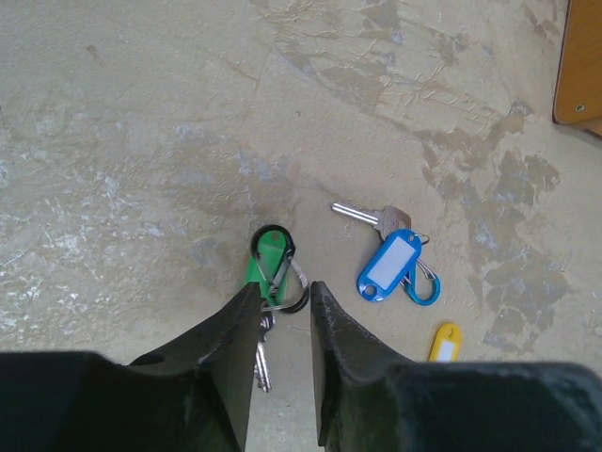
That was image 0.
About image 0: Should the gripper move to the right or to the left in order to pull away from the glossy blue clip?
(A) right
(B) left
B
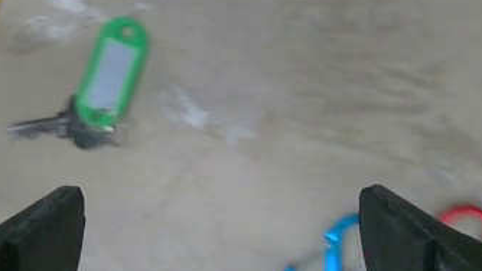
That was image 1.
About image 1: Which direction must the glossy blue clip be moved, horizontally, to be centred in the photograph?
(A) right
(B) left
B
